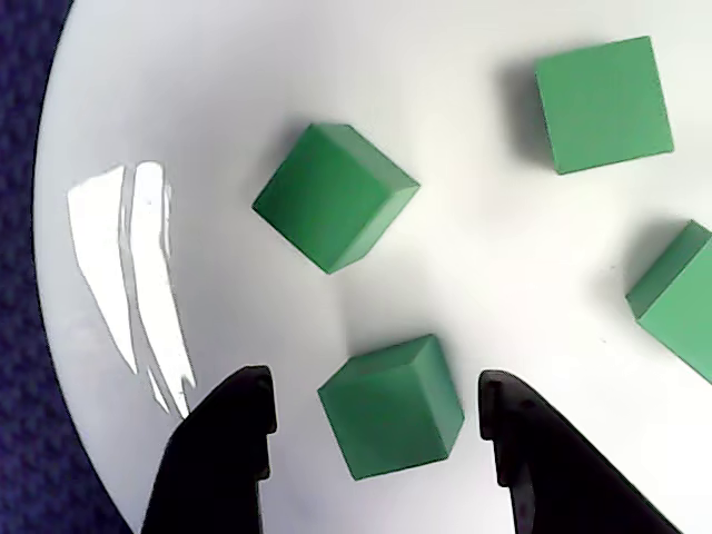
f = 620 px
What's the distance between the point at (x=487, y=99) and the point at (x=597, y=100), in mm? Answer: 28 mm.
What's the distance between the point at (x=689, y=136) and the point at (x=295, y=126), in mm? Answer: 84 mm.
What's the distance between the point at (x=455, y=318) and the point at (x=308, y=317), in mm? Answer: 33 mm.
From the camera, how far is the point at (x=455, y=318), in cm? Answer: 12.7 cm.
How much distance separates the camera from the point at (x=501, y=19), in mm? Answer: 116 mm.
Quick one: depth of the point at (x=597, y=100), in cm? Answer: 9.7 cm.
